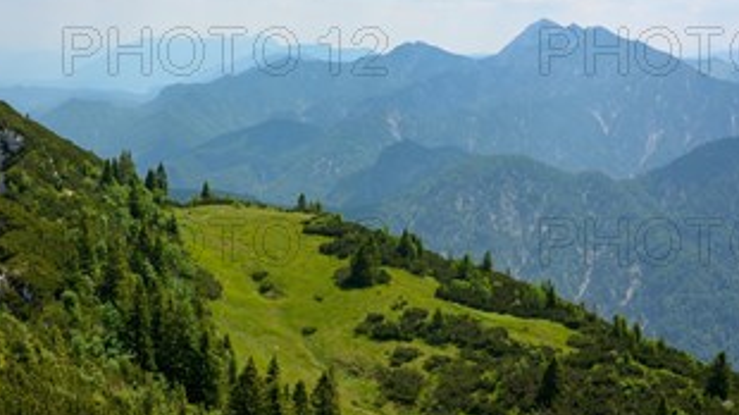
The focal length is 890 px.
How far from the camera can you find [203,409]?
73858mm

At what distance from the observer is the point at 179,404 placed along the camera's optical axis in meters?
67.0

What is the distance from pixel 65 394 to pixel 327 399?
2911 centimetres

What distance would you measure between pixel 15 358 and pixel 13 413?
9.44m

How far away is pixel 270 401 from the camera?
229 ft

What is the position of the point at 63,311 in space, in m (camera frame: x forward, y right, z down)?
(72.48, -25.84, 8.74)

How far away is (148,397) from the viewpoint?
219 ft

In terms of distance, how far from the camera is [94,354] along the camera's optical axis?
7053 centimetres

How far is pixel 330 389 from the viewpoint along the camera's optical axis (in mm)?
76679

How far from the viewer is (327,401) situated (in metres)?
76.5

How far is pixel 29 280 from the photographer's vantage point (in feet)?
243

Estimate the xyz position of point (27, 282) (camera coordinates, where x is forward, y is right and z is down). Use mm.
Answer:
(73743, -29427, 6455)

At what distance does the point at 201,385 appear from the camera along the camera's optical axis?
78.4 meters

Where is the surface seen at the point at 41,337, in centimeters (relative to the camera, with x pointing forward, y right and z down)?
(6482, -2479, 982)
